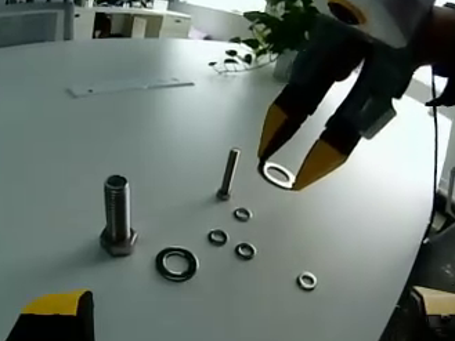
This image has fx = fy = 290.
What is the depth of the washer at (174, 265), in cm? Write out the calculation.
Actual size ≈ 3.5 cm
Edge pixels: (156, 265), (198, 265)
Size in the image = 198 - 156 = 42 px
Depth = focal length · actual size / size in the image = 290 · 3.5 / 42 = 24.2 cm
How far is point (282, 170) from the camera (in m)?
0.41
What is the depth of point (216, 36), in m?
3.49
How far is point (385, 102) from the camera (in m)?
0.18
